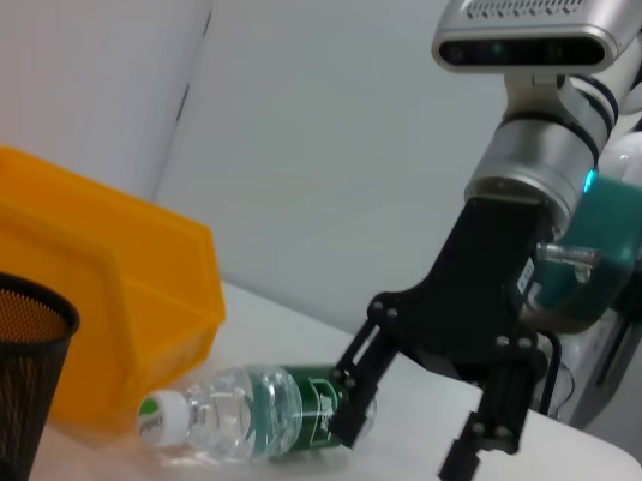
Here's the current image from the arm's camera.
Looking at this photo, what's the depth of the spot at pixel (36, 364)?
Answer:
0.310 metres
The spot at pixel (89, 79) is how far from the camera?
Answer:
0.655 metres
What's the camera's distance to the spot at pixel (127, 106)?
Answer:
0.740 metres
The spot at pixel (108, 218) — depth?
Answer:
0.555 metres
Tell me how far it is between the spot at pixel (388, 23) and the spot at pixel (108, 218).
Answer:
0.404 metres
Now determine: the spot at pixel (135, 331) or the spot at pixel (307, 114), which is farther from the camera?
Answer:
the spot at pixel (307, 114)
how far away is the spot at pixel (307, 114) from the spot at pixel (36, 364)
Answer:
0.565 metres
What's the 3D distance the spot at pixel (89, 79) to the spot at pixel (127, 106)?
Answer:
0.086 metres
